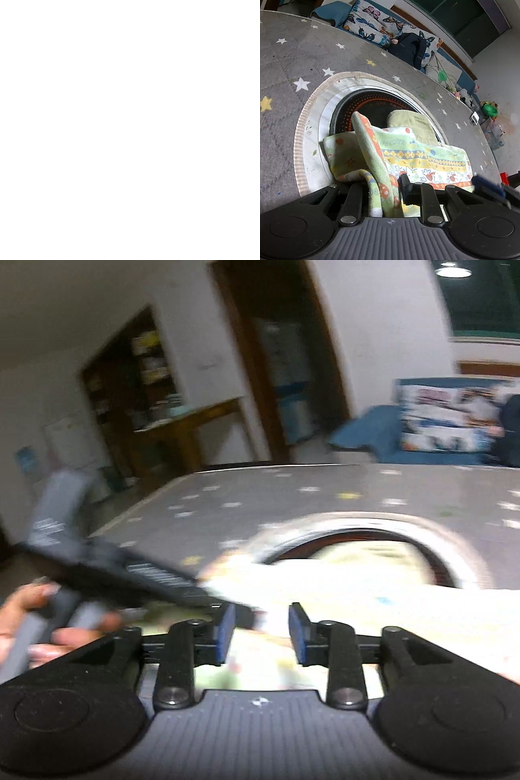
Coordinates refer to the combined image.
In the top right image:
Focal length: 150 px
### Work out how much farther the butterfly-print cushion located at (x=375, y=25) lies from the camera than the pastel towel located at (x=423, y=160) does. Measure in cm. Round it.
Around 106 cm deeper.

### Work out how much farther the surface at (x=489, y=161) lies from the camera than the surface at (x=411, y=193) does. Measure in cm. Round it.
Around 40 cm deeper.

### Work out how much farther the dark jacket located at (x=409, y=50) lies from the camera than the surface at (x=292, y=106) does. Measure in cm. Round it.
Around 115 cm deeper.

### Work out how much farther the surface at (x=421, y=174) lies from the camera than the surface at (x=310, y=140) does. Measure in cm. Round it.
Around 4 cm deeper.

### Work out how much farther the surface at (x=381, y=202) lies from the camera than the surface at (x=464, y=210) does. Measure in cm. Round it.
Around 4 cm deeper.

### What is the Euclidean distance between the dark jacket located at (x=409, y=50) and the butterfly-print cushion located at (x=375, y=25) in cm? Round it.
approx 45 cm

